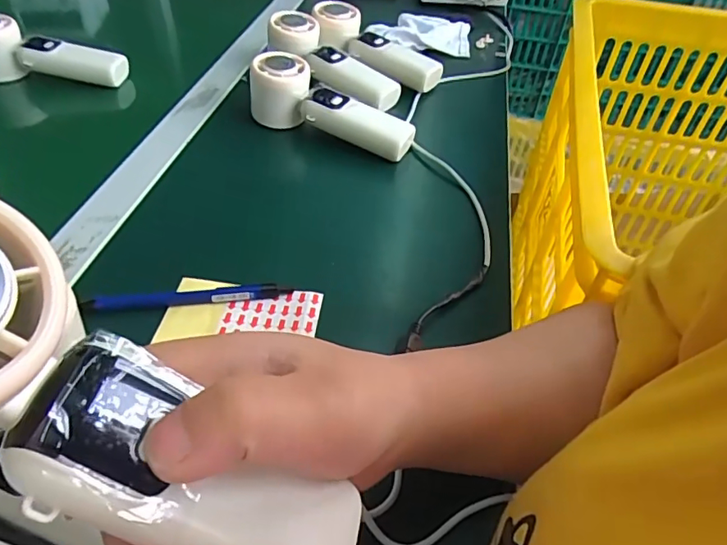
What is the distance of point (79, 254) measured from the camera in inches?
14.62

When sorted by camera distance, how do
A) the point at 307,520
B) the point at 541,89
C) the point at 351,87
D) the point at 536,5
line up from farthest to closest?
1. the point at 541,89
2. the point at 536,5
3. the point at 351,87
4. the point at 307,520

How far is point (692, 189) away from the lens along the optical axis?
2.472 feet

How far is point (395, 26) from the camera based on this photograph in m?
0.648

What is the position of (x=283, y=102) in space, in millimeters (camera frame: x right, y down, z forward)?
(-76, -161, 485)

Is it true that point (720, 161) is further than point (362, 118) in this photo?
Yes

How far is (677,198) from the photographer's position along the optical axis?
76.7 cm

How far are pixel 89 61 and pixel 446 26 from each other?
43.3 centimetres

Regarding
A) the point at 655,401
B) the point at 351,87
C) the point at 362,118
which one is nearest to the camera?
the point at 655,401

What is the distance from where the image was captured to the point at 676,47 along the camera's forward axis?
61.8 centimetres

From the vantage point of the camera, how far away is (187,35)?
1.250 metres

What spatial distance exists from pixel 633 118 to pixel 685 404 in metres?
0.617

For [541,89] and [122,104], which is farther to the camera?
[541,89]

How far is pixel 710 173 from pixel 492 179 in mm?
460

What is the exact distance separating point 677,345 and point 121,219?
0.374m

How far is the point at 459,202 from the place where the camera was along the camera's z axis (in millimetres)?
454

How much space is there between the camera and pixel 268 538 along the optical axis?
155 millimetres

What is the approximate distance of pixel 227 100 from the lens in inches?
21.77

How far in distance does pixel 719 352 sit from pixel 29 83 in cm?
66.6

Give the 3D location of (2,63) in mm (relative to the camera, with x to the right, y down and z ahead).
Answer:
(-389, -225, 542)

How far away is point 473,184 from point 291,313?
0.674 ft

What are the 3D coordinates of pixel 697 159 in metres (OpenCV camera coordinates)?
(0.453, -0.154, 0.722)

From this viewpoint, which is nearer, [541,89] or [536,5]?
[536,5]
